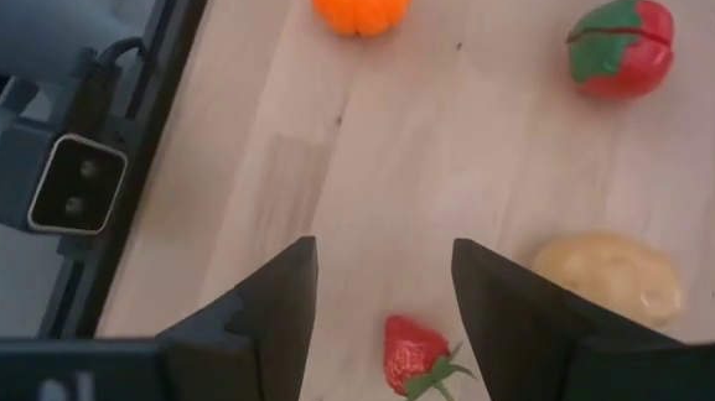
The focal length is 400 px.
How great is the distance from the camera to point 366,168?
0.693ft

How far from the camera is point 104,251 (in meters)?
0.206

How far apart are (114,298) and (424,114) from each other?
0.191 m

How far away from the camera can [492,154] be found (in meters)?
0.208

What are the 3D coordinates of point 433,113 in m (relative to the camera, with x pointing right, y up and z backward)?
(0.040, 0.046, -0.213)

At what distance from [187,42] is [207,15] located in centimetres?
2.0

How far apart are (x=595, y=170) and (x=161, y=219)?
0.749 ft

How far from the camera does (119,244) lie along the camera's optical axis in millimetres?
211

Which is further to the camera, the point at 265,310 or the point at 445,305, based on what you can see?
the point at 445,305

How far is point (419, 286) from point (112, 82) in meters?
0.182

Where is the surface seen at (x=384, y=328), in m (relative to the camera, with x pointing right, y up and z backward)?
(0.013, -0.062, -0.197)

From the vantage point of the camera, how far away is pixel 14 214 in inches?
6.32

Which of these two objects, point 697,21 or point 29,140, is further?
point 697,21

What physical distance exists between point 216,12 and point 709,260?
28.9cm

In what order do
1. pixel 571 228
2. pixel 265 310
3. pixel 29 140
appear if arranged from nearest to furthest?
pixel 265 310 → pixel 29 140 → pixel 571 228

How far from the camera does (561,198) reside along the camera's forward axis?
204mm

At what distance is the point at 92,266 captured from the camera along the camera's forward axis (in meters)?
0.205

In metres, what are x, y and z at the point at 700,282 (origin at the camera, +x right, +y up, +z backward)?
(0.166, -0.040, -0.196)

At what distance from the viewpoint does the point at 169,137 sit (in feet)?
0.721

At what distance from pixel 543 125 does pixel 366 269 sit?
0.118 meters

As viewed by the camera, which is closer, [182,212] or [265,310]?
[265,310]

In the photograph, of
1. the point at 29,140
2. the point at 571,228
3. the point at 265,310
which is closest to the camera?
the point at 265,310

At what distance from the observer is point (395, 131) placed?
21.3 centimetres
